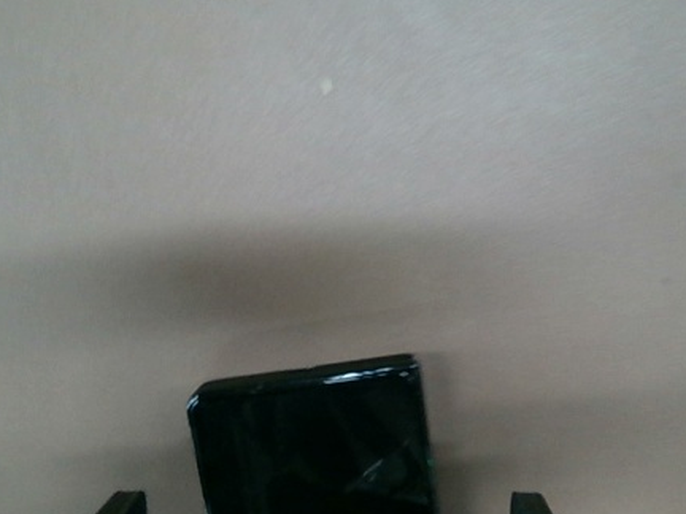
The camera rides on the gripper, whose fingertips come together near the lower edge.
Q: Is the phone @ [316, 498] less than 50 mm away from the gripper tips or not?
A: yes
